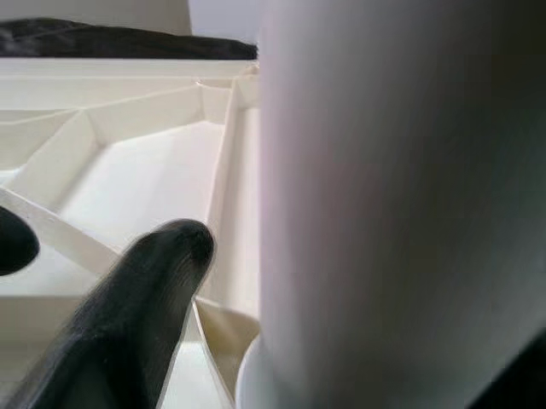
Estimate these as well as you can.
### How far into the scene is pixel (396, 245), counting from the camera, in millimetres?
55 mm

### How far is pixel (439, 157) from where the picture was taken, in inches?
2 in

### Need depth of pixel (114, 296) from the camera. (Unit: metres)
0.06 m

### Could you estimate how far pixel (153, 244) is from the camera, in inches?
3 in

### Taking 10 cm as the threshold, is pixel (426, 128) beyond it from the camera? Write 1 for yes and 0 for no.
0

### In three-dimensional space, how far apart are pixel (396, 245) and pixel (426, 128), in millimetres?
20 mm

